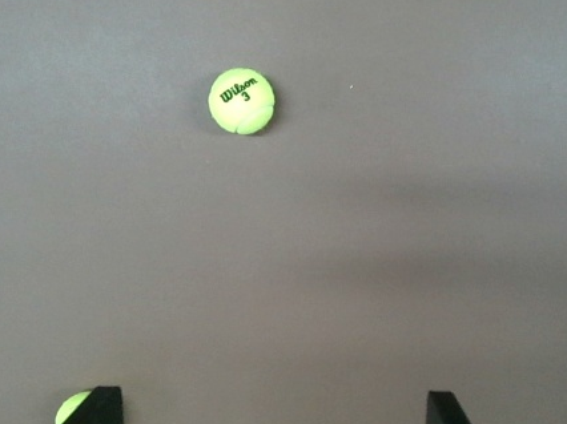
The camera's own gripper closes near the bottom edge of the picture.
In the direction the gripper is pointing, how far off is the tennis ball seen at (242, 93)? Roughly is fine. Estimated 37 cm.
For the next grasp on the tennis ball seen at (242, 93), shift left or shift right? I'd say left.
